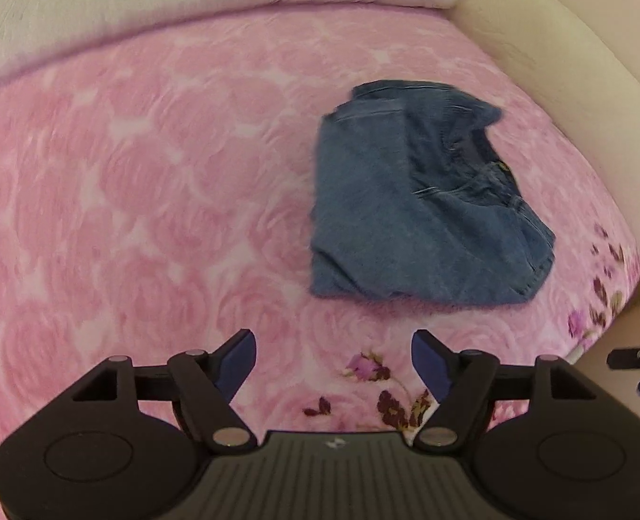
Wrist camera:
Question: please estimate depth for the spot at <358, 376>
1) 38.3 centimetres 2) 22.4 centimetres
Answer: 1

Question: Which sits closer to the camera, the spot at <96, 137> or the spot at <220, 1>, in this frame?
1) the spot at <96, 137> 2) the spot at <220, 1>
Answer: 1

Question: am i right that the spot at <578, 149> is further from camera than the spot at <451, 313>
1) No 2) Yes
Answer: 2

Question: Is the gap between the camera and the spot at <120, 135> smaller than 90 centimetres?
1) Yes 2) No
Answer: 1

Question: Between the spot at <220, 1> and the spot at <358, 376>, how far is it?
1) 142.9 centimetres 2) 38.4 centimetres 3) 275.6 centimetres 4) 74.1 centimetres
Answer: 4

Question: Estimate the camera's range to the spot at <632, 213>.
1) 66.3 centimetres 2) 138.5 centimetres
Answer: 1

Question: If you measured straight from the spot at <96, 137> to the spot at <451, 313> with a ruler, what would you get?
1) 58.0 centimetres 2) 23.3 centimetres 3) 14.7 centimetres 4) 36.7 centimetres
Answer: 1

